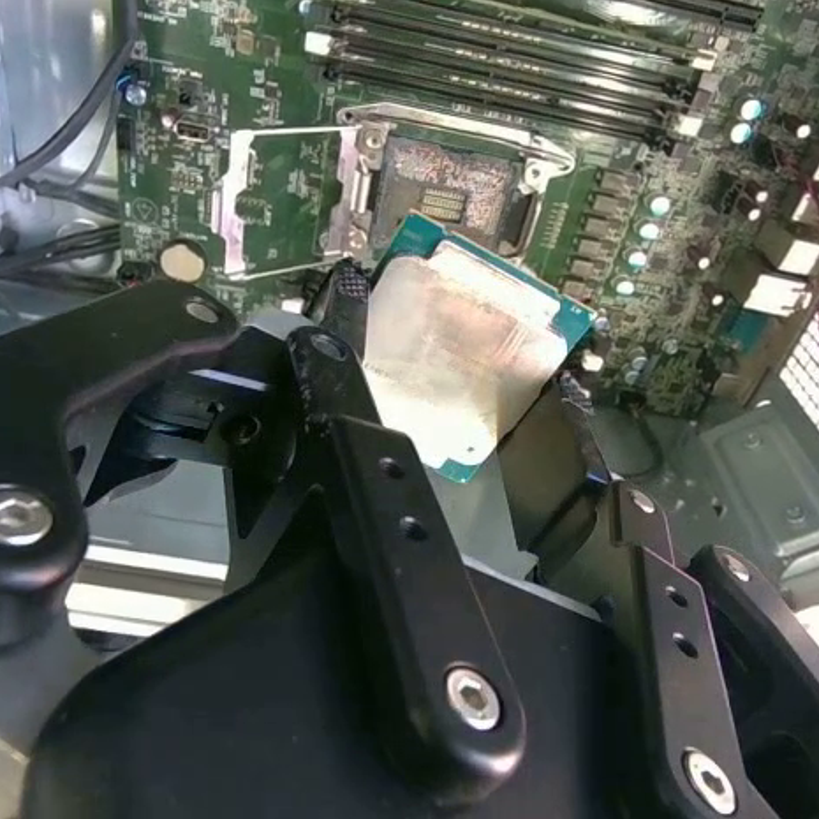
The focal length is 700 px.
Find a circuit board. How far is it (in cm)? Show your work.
Location: (312, 108)
Opposite edges: (122, 195), (777, 195)
Size in pixels = 777 - 122 = 655 px
Physical size ~ 28.9 cm
Distance = focal length * physical size / size in pixels = 700 * 28.9 / 655 = 30.9 cm
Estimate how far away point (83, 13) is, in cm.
28.1
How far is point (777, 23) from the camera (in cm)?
26.6
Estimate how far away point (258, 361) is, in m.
0.109
